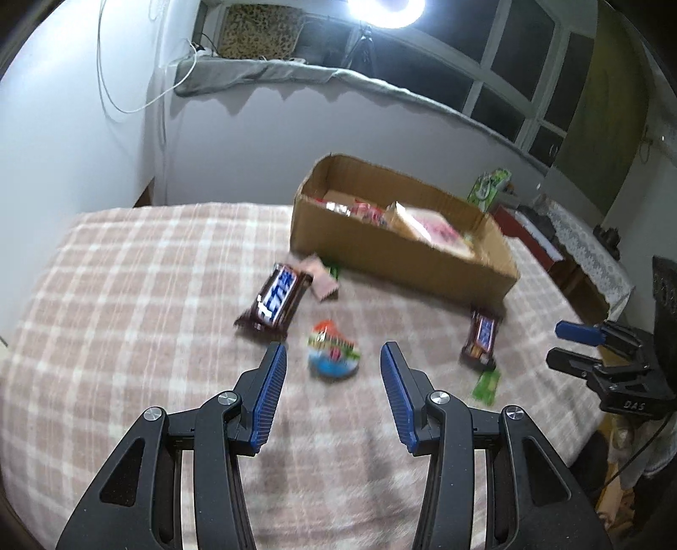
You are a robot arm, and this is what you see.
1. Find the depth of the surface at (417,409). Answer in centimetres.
Around 7.4 centimetres.
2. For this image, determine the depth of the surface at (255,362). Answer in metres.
Around 0.177 metres.
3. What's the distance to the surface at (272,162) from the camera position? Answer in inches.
Around 25.8 inches.
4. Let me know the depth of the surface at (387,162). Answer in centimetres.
Around 74.0 centimetres.
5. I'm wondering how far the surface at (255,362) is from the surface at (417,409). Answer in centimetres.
Around 13.4 centimetres.
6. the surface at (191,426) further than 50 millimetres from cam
Yes.
